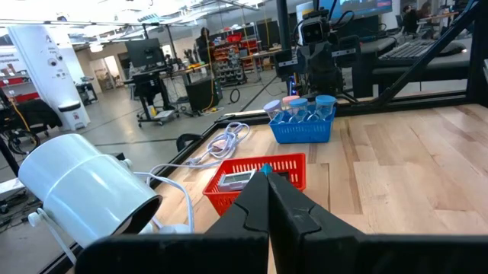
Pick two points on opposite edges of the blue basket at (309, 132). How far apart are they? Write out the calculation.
Real span ≈ 13.8 cm
Edge pixels: (275, 137), (331, 124)
Apparent span = √((331 − 275)² + (137 − 124)²) = 57 px
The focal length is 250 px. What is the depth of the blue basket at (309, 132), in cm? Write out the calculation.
Distance = focal length × real span ÷ apparent span = 250 × 13.8 ÷ 57 = 60.5 cm
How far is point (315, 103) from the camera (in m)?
0.586
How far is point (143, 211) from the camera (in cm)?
35.7
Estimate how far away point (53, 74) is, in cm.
434.9
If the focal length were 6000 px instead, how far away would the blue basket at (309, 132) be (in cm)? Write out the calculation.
Distance = focal length × real span ÷ apparent span = 6000 × 13.8 ÷ 57 = 1452.6 cm
